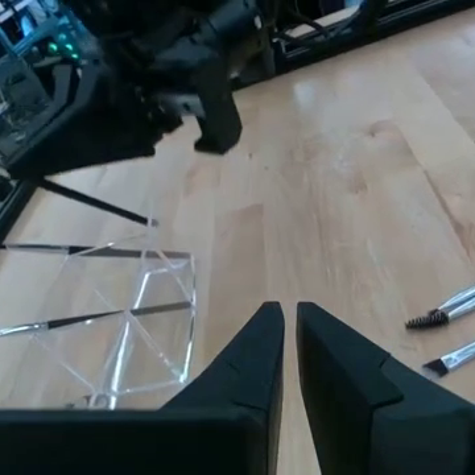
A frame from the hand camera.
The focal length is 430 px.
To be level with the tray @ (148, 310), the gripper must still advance 8.6 in.
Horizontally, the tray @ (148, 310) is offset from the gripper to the left.
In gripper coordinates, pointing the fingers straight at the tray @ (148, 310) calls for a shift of 3.6 in to the left and 4.7 in down.
